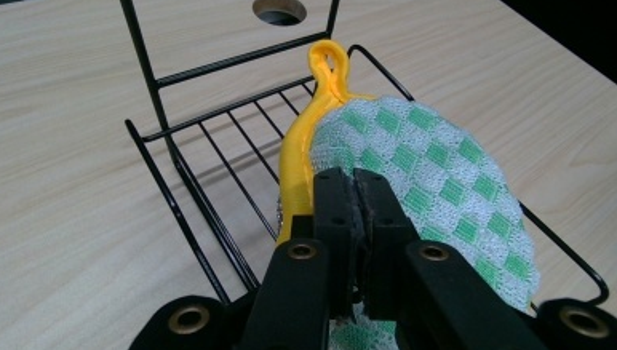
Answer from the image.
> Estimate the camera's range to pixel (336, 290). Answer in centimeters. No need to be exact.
8 centimeters
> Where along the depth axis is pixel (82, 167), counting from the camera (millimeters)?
211 millimeters
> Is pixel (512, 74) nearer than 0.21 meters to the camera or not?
No
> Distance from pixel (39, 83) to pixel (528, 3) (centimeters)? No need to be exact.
56 centimeters
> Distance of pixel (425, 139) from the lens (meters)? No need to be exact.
0.16 meters
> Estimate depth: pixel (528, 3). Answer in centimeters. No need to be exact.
46 centimeters
